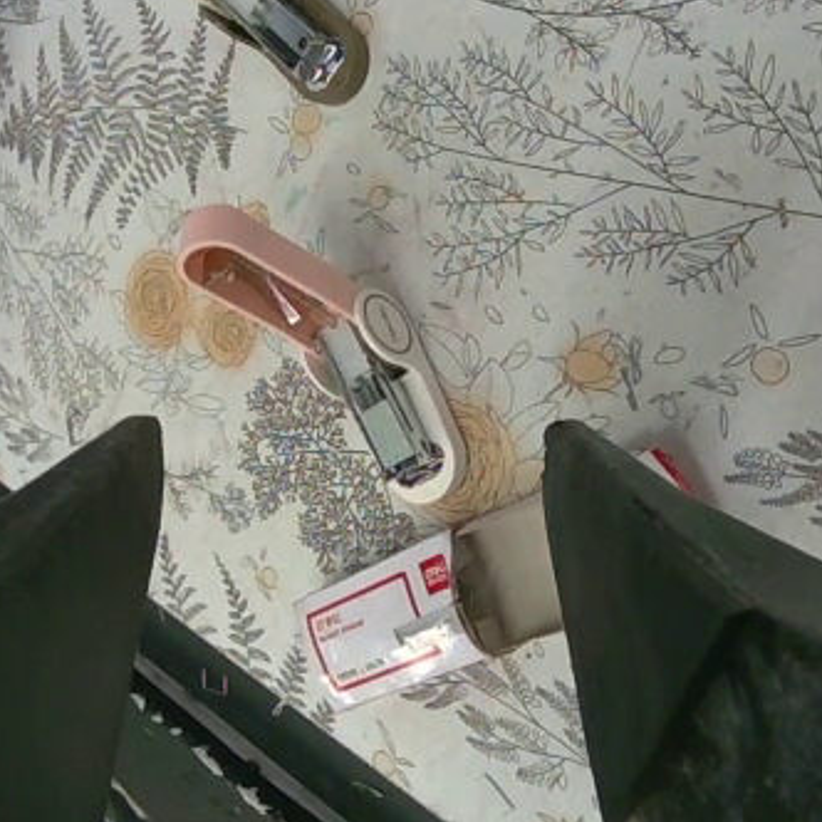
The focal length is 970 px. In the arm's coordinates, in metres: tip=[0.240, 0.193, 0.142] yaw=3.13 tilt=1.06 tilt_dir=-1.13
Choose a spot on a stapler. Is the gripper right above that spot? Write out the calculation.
Stapler: at (310, 350)
Where the gripper would land: (678, 405)
Gap right in the picture ≈ -0.108 m
Gap up in the picture ≈ 0.015 m
Picture right, in the arm's axes = (cos(yaw), sin(yaw)) = (cos(3.13), sin(3.13)) = (-1.000, 0.012)
Picture up, in the arm's axes = (-sin(yaw), cos(yaw)) = (-0.012, -1.000)
Move = gap right * picture right + gap up * picture up = -0.108 * (-1.000, 0.012) + 0.015 * (-0.012, -1.000) = (0.108, -0.016) m
Target = tip + move = (0.240, 0.193) + (0.108, -0.016) = (0.348, 0.177) m
Length of the move = sqrt(0.108^2 + (-0.016)^2) = 0.109 m
Lined up (within 0.02 m)? 0.109 >= 0.02, so no
